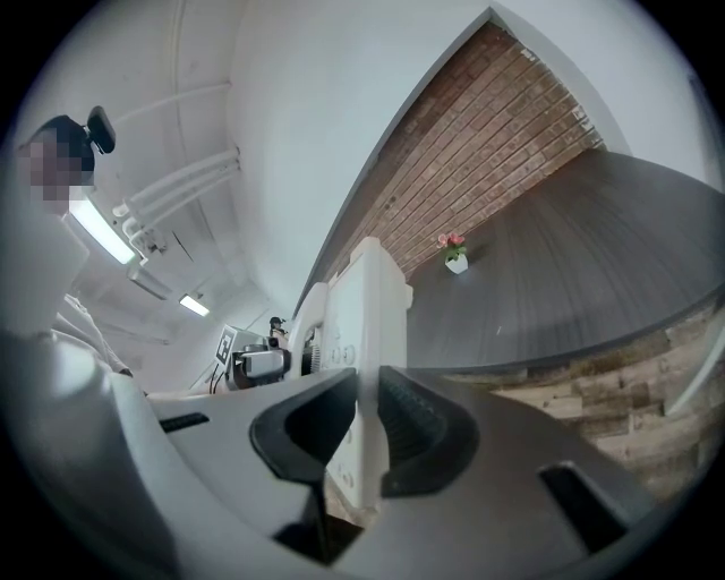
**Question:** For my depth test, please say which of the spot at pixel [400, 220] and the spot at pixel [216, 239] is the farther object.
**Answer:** spot at pixel [216, 239]

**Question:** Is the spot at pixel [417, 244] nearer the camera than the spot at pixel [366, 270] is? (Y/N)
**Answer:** N

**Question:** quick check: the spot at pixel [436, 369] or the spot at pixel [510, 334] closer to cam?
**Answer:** spot at pixel [510, 334]

